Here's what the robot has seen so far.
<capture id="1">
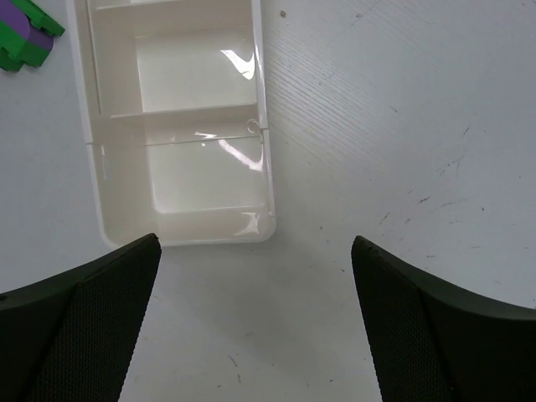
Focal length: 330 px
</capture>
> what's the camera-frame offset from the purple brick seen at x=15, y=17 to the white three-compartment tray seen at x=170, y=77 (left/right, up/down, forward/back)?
138 mm to the right / 47 mm down / 26 mm forward
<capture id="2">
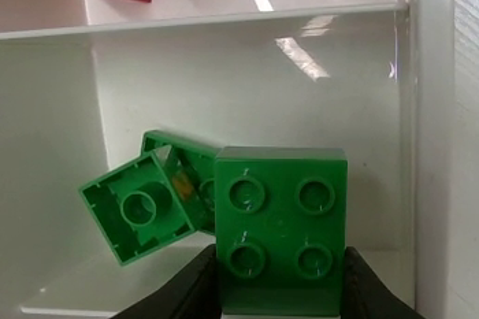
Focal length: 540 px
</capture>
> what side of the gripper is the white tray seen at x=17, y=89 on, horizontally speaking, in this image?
left
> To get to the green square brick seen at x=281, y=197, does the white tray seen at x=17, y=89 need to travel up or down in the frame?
down
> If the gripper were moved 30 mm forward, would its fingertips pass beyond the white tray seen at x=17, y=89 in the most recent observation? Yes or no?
no
